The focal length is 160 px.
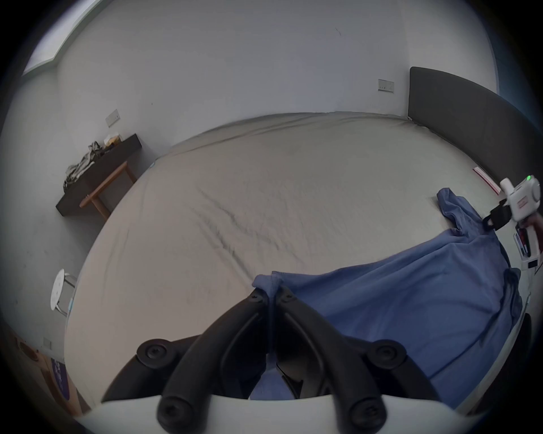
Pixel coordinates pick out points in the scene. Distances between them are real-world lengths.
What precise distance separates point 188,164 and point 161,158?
1.470 ft

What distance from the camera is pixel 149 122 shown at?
0.844 meters

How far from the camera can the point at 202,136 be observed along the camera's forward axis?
92.6 cm

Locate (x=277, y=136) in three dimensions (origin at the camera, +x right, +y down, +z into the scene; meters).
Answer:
(0.027, -0.363, 0.657)

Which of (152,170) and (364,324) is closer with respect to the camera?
(364,324)

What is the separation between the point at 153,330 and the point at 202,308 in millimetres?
112

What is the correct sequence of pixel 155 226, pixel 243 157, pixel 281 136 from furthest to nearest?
pixel 281 136, pixel 243 157, pixel 155 226

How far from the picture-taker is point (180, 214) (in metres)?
0.378

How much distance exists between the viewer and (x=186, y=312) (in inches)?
8.09

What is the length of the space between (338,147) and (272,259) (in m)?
0.472

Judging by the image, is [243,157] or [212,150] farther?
[212,150]

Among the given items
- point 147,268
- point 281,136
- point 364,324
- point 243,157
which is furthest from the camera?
point 281,136

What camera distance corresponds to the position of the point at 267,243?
11.00 inches

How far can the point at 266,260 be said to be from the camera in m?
0.257

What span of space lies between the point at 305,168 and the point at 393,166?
0.943ft

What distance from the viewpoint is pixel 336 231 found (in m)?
0.273

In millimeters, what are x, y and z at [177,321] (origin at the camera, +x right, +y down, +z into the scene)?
(-152, 168, 194)

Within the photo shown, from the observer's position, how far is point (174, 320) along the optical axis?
0.642ft

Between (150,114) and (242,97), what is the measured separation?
0.710 m

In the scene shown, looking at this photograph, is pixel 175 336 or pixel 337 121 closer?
pixel 175 336

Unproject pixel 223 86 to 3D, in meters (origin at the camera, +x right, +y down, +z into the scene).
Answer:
(-0.311, -0.856, 0.788)

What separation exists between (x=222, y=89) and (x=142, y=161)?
0.920m

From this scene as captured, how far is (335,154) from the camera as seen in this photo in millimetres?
471
